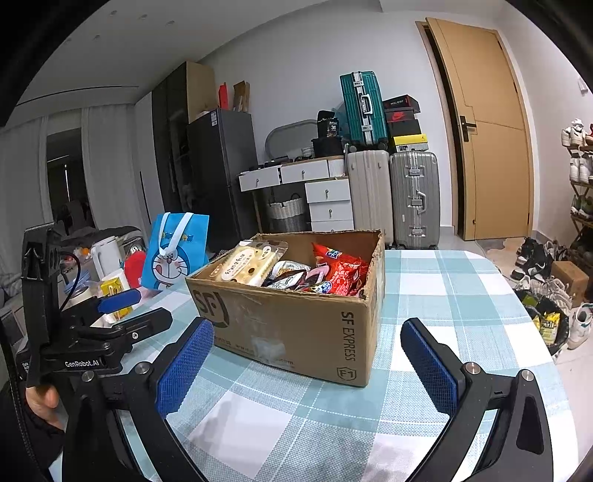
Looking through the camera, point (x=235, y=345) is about 26 centimeters away.
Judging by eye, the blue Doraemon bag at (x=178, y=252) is 66 centimeters from the camera.
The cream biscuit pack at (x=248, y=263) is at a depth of 27 centimeters.
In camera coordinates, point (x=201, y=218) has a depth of 68 centimeters.
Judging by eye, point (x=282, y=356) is 23 centimeters from the camera.
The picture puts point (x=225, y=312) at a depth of 24 centimeters.
